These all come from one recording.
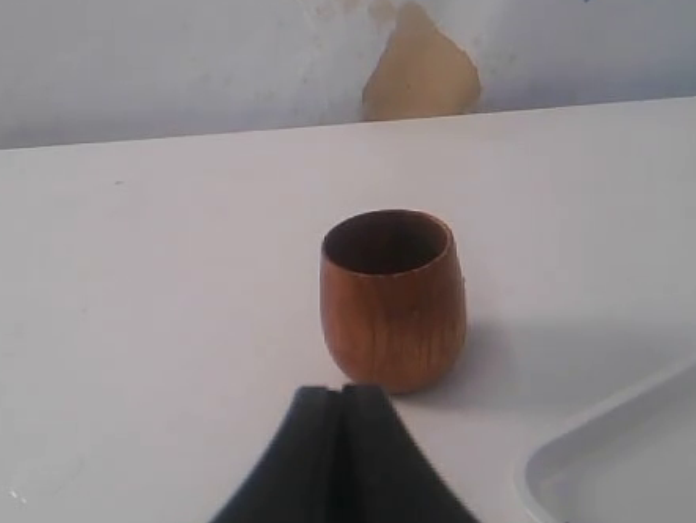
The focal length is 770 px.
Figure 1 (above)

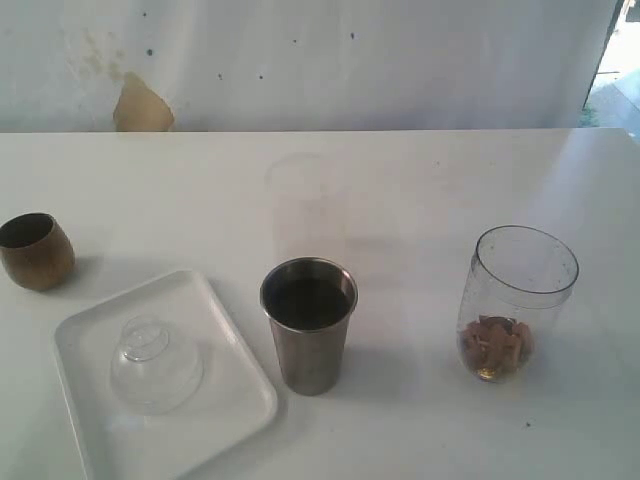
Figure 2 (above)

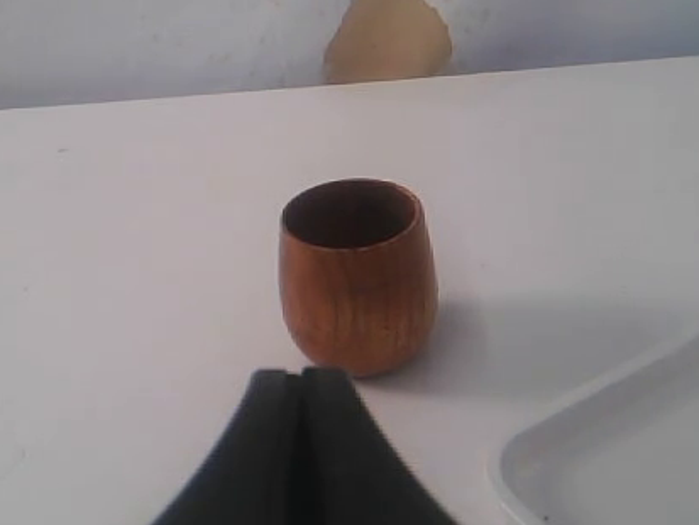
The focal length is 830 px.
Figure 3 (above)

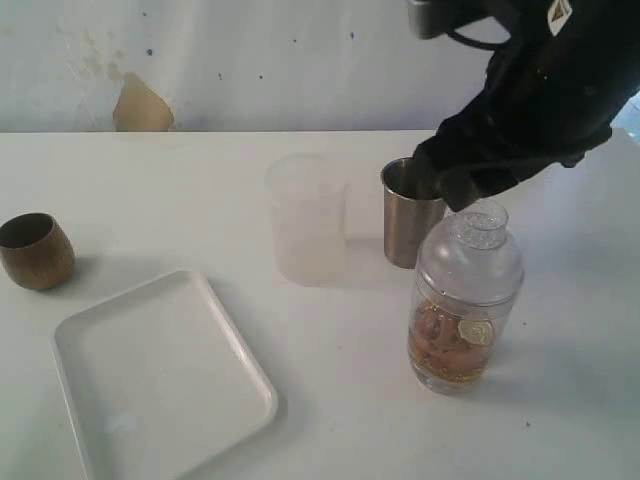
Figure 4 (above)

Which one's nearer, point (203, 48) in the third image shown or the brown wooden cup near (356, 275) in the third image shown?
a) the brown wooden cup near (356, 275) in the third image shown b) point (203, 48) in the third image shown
a)
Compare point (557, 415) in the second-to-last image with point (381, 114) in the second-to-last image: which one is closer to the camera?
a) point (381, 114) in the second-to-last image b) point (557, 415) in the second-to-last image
b)
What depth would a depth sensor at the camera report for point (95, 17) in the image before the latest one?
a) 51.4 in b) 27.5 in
b)
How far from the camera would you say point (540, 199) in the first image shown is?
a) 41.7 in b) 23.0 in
b)
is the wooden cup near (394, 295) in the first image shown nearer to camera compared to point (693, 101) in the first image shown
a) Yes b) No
a)
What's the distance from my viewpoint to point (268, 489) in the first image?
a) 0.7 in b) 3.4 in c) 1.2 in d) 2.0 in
b)
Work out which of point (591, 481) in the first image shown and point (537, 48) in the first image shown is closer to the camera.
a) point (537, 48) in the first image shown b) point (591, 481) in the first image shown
b)
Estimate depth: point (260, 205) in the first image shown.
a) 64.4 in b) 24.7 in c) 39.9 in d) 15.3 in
b)
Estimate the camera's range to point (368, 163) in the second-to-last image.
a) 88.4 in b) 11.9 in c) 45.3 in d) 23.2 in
d)
